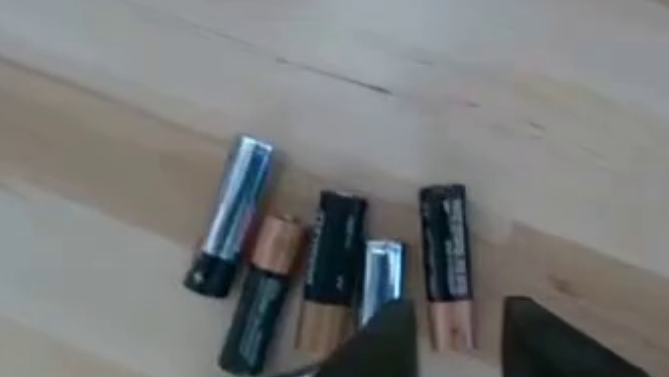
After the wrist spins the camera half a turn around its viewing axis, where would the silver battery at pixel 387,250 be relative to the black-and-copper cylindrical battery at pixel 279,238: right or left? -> Left
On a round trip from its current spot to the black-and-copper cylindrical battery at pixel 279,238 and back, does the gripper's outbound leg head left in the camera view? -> Yes
